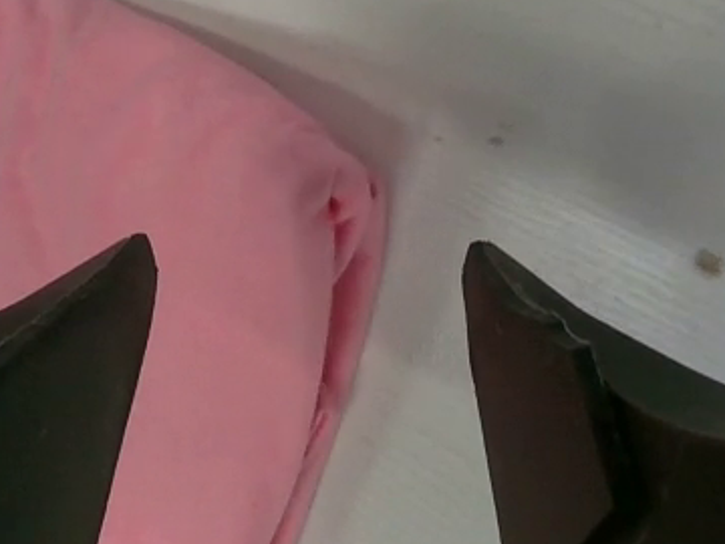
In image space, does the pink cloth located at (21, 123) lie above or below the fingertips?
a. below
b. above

b. above

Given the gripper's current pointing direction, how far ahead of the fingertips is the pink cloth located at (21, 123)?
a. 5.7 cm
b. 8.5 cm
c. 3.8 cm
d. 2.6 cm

b. 8.5 cm

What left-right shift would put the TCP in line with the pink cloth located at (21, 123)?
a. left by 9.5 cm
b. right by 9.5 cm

a. left by 9.5 cm

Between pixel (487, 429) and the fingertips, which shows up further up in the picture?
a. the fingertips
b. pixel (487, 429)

a. the fingertips

